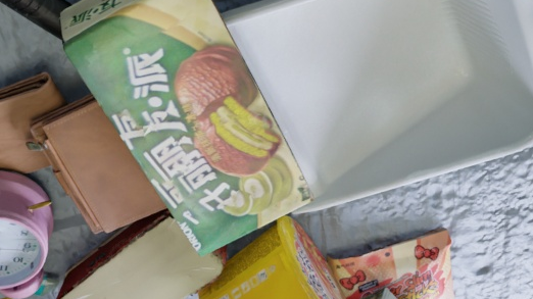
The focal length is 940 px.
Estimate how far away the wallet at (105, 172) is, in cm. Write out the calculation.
Edges: (56, 109), (132, 223)
Real size ≈ 12.2 cm
Apparent size = √((132 - 56)² + (223 - 109)²) = 137 px
Distance = focal length · real size / apparent size = 940 · 12.2 / 137 = 83.7 cm
